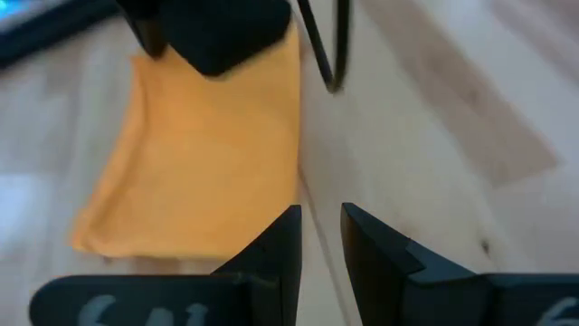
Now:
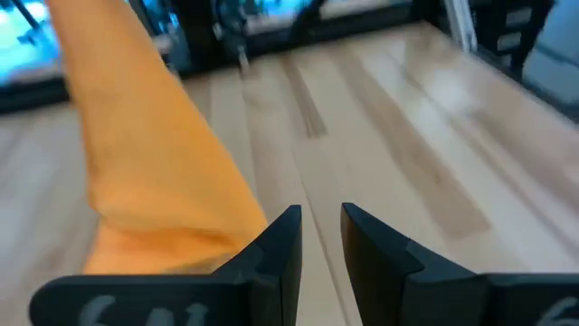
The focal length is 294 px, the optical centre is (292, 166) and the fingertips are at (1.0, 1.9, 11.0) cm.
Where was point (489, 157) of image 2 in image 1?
[558, 54]
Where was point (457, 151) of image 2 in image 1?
[504, 53]
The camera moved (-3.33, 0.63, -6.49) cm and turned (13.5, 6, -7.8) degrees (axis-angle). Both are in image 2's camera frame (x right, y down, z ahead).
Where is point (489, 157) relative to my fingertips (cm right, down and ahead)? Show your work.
Match in image 1: (558, 54)
Lens distortion: small
Without the rotation = (558, 54) rotated by (-13.5, -6, 7.8) degrees = (504, 164)
Disparity in x = 504 − 489 = 15 px
Pixels from centre = 504 − 292 = 212 px
Depth = (focal length × move right − pixels from centre × move ahead) ÷ disparity = (294 × (-3.33) − 212 × (-6.49)) ÷ 15 = (-979.02 − (-1375.88)) ÷ 15 = 396.86 ÷ 15 = 26.5 cm
Right of the camera ≈ 18.1 cm
Down from the camera ≈ -0.8 cm
From the fingertips = (right, down, depth) − fingertips = (18.1, -0.8, 26.5) − (1.0, 1.9, 11.0) = (17.1, -2.7, 15.5) cm
Between the fingers? no
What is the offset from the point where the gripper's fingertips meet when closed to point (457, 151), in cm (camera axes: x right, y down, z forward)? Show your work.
Match in image 1: (504, 53)
Lens distortion: small
Without the rotation = (504, 53) rotated by (-13.5, -6, 7.8) degrees = (459, 156)
Disparity in y = 156 − 151 = 5 px, too small to triangulate
Estimated depth ≈ 28.4 cm
Right of the camera ≈ 16.1 cm
Down from the camera ≈ -1.4 cm
From the fingertips = (right, down, depth) − fingertips = (16.1, -1.4, 28.4) − (1.0, 1.9, 11.0) = (15.1, -3.3, 17.4) cm
Between the fingers? no
